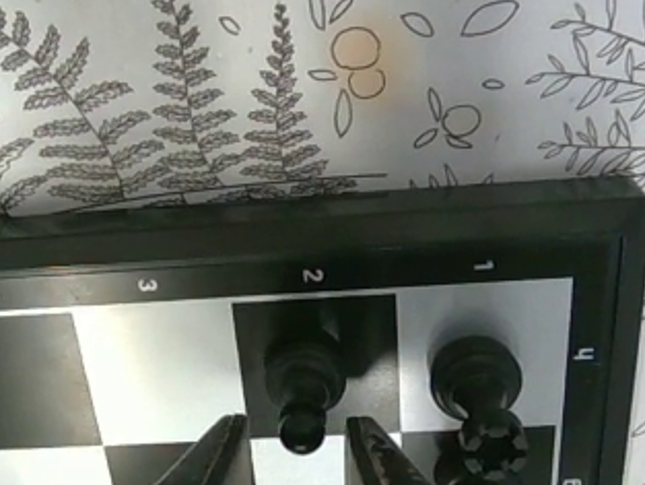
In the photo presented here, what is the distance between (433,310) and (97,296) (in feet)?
0.212

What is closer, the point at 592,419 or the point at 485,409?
the point at 485,409

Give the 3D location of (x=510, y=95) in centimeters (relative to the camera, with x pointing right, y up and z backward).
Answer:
(3.5, 2.7, -15.6)

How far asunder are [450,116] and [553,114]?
0.019 meters

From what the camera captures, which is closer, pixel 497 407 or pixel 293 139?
pixel 497 407

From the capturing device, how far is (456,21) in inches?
5.98

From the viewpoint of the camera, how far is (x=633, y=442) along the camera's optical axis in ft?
0.603

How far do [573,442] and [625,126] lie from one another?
6.3 centimetres

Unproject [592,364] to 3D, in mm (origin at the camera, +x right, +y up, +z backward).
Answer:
(53, -24, -158)

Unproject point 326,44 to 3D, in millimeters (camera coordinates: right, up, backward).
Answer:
(1, 36, -154)

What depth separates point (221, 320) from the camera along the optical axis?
156 mm

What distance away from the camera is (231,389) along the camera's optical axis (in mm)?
161

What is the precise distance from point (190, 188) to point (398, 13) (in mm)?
52

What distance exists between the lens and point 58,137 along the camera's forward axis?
16.1 centimetres

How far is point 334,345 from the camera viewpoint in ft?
0.517

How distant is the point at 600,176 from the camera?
15.8 centimetres

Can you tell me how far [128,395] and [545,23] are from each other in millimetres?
107

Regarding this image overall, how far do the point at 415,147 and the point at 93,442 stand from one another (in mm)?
90

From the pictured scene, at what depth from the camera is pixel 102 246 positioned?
15.2 centimetres

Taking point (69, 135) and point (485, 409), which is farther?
point (69, 135)

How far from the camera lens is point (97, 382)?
0.530 ft
